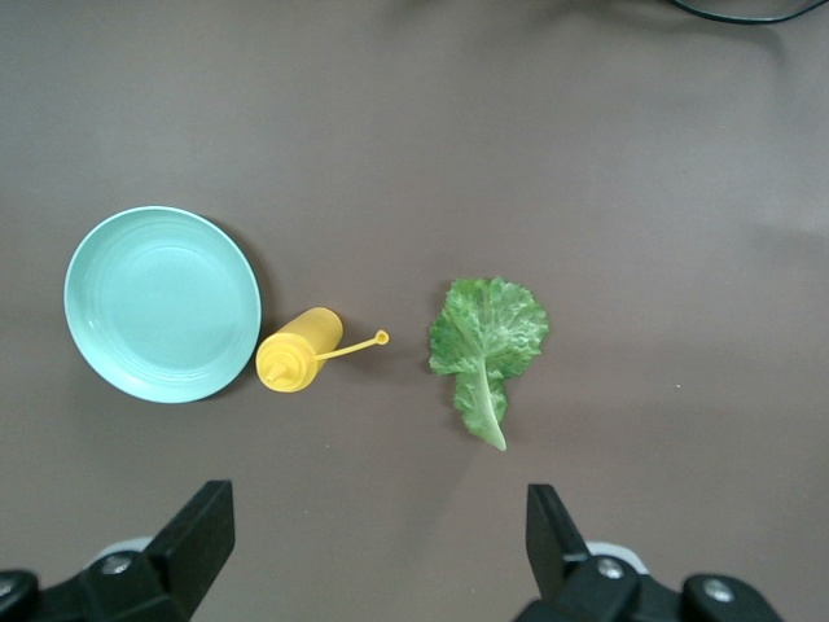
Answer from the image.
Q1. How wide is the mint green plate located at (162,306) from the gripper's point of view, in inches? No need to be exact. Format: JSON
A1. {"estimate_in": 8}

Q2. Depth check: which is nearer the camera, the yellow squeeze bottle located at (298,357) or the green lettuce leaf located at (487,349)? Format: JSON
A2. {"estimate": "yellow squeeze bottle"}

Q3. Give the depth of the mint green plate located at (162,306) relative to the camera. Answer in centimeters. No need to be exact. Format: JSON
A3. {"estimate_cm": 52}

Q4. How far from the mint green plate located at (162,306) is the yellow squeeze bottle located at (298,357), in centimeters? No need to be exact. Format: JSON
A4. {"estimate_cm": 23}

